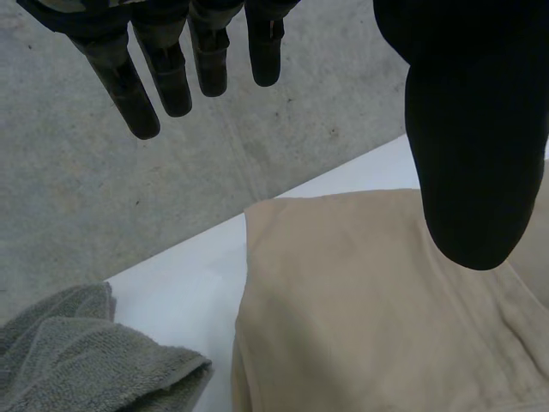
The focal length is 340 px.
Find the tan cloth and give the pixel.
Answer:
(360, 310)

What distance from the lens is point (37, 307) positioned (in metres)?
0.416

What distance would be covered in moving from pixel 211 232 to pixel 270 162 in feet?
0.604

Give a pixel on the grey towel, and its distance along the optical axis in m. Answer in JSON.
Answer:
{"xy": [78, 361], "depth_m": 0.255}

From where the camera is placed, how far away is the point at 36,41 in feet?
1.636

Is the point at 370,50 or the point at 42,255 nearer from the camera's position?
the point at 42,255

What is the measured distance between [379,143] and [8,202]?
2.367 feet

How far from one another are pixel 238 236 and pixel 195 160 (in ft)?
0.582

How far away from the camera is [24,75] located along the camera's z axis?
1.638 feet

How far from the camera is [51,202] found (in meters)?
0.538

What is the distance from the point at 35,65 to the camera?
503 millimetres

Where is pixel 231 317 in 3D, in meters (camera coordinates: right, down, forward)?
(-0.043, 0.106, 0.329)

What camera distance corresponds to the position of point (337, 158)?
743 mm

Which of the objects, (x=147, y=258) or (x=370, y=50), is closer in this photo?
(x=147, y=258)

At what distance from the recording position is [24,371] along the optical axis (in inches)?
11.95

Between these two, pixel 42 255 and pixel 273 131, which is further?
pixel 273 131

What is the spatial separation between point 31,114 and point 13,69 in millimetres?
66

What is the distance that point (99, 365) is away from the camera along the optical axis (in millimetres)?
250

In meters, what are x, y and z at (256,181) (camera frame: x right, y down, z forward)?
(-0.039, -0.055, 0.675)
